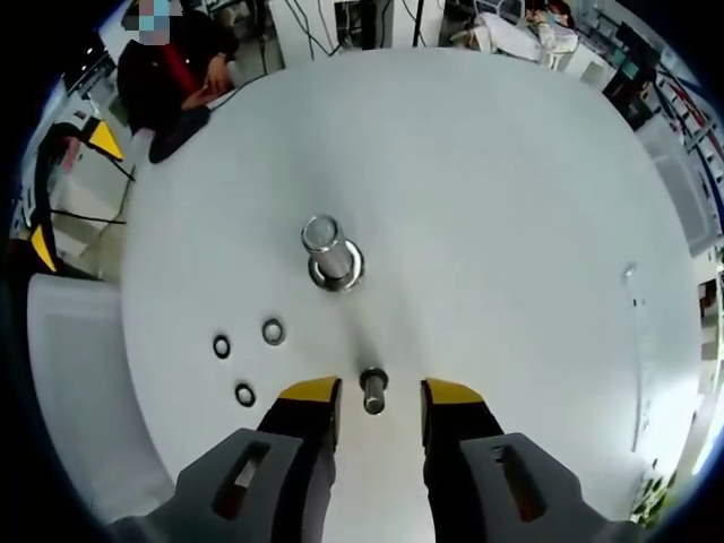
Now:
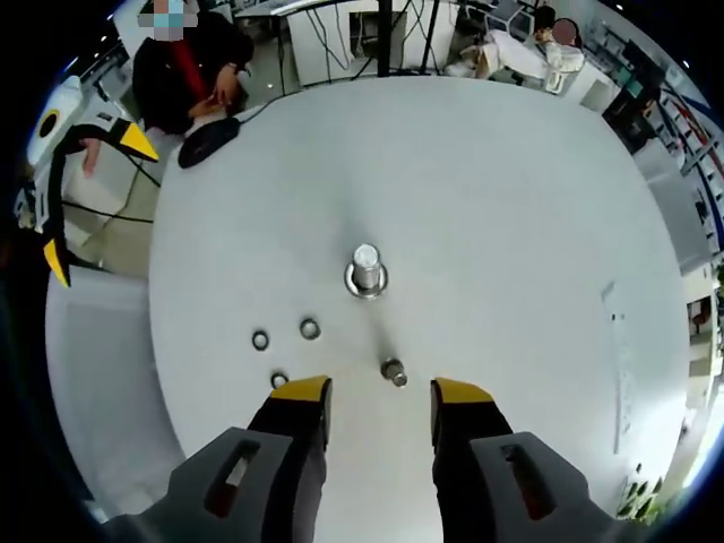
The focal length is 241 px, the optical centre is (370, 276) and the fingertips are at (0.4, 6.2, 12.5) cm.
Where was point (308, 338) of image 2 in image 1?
[272, 343]
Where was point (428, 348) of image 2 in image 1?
[416, 346]
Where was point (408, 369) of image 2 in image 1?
[394, 376]
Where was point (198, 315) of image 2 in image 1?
[166, 320]
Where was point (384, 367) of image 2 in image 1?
[363, 377]
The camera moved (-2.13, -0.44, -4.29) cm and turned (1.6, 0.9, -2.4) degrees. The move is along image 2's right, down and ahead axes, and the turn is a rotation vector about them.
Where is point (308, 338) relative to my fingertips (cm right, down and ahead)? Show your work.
Same point in image 1: (272, 343)
Lens distortion: too large to triangulate
Estimated depth: about 19.9 cm
Right of the camera: about -5.4 cm
Down from the camera: about 5.4 cm
Offset = (right, down, depth) - fingertips = (-5.4, 5.4, 19.9) - (0.4, 6.2, 12.5) = (-5.8, -0.8, 7.4) cm
Between the fingers? no
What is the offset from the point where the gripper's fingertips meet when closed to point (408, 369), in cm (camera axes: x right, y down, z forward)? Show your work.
Same point in image 1: (394, 376)
Lens distortion: too large to triangulate
Estimated depth: about 19.3 cm
Right of the camera: about 3.2 cm
Down from the camera: about 7.9 cm
Offset = (right, down, depth) - fingertips = (3.2, 7.9, 19.3) - (0.4, 6.2, 12.5) = (2.8, 1.7, 6.8) cm
Between the fingers? no
